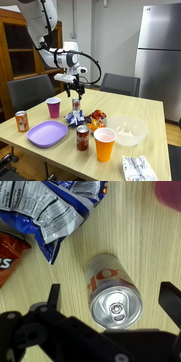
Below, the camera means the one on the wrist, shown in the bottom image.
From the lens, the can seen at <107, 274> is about 208 mm away.
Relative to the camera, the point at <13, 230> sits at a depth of 254 mm.
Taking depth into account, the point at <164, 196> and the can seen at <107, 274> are 114 mm apart.
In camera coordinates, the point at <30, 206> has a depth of 205 mm.
